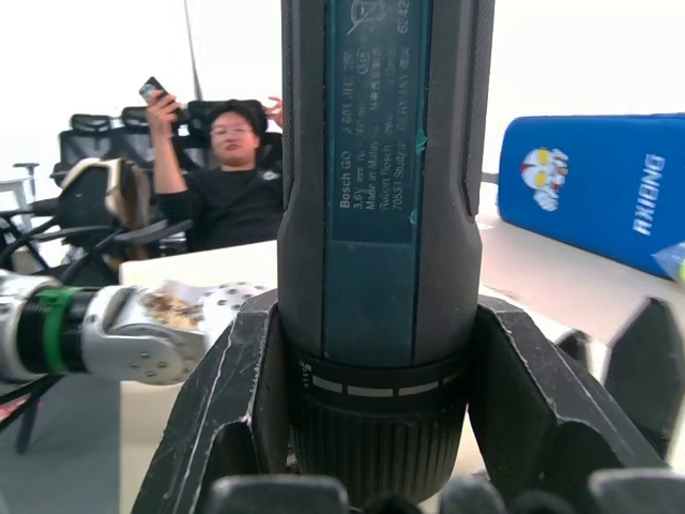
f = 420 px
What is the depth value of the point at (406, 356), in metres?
Roughly 0.068 metres.
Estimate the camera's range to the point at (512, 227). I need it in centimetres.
74.9 centimetres or so.
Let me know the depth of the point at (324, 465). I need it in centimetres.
It's 7.9 centimetres away.
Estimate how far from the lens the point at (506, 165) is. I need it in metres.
Around 0.758 metres.
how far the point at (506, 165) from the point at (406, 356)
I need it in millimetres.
Around 765 millimetres.
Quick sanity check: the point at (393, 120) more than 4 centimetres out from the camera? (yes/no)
Yes
